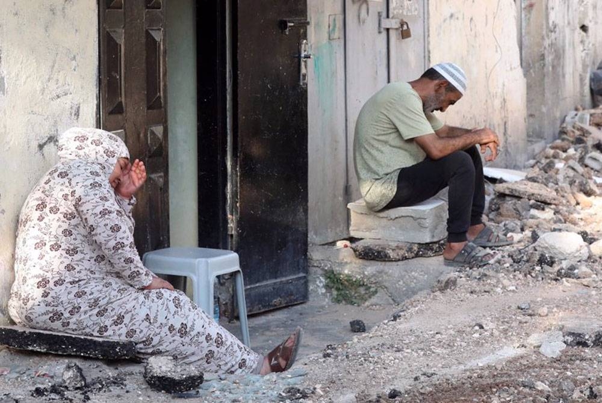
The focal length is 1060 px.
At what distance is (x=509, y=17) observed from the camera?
11086 mm

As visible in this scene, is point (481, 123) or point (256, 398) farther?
point (481, 123)

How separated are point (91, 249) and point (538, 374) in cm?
205

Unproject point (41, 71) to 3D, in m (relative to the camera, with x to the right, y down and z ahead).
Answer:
(-1.18, -0.59, 4.86)

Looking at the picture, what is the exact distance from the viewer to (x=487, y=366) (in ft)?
16.0

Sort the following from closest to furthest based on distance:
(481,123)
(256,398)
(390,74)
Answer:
(256,398), (390,74), (481,123)

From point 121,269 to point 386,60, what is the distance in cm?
418

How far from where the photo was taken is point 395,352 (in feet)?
17.0

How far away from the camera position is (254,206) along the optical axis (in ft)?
21.2

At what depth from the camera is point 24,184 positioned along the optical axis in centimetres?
480

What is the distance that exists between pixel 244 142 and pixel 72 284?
1.92 metres

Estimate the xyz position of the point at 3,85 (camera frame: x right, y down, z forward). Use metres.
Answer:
(-1.30, -0.51, 4.66)

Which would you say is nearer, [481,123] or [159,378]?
[159,378]

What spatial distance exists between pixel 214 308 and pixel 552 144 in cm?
677

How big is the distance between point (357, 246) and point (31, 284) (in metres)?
3.03

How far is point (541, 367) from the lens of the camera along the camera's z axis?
4777 mm

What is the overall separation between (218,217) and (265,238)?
15.0 inches

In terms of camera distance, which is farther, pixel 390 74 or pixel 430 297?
pixel 390 74

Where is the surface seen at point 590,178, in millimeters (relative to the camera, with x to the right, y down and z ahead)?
(2887, -225, 10594)

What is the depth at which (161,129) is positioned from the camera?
5.79 meters

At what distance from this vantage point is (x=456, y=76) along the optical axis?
7043mm

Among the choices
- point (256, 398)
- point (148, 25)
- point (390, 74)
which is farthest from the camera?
point (390, 74)

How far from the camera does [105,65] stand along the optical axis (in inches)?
206
